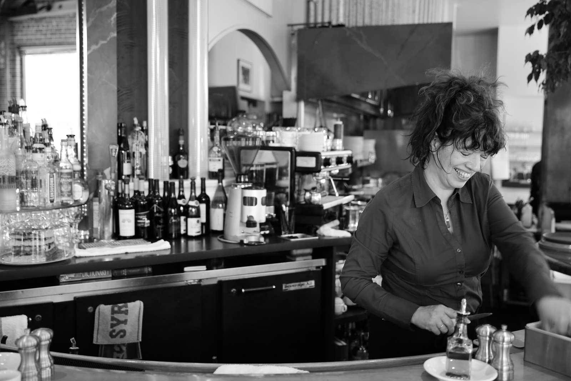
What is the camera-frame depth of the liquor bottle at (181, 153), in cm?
364.3
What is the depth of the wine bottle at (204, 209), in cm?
340.4
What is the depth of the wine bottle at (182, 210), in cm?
328.9
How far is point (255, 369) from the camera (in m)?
1.42
